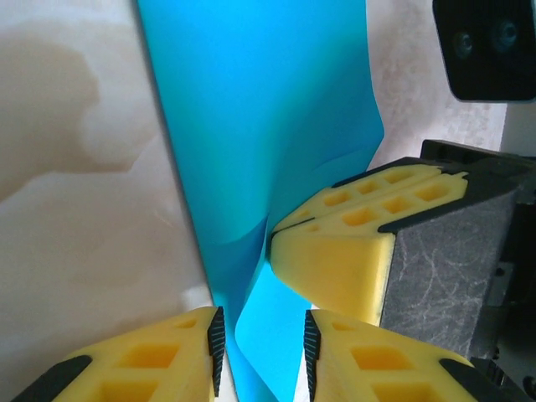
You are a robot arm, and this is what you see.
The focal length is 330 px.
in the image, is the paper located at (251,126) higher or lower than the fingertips The paper located at (251,126) is higher in the image.
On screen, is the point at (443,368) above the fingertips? No.
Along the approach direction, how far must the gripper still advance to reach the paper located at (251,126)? Looks like 1.1 in.
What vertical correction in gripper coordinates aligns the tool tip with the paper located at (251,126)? Go 2.0 in up.
